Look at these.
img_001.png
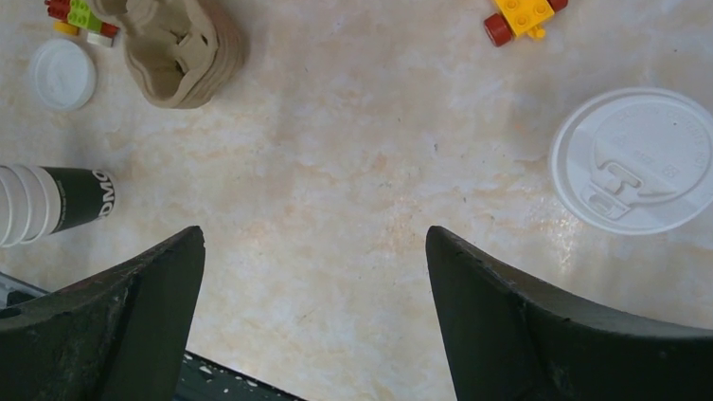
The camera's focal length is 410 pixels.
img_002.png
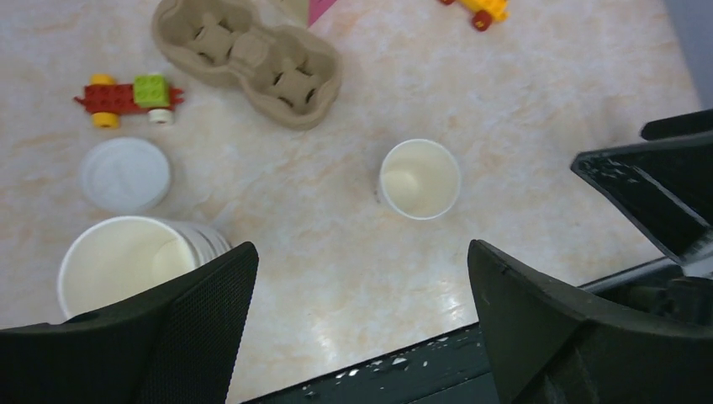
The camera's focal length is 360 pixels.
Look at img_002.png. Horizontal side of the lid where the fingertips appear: right
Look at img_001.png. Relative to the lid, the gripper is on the left.
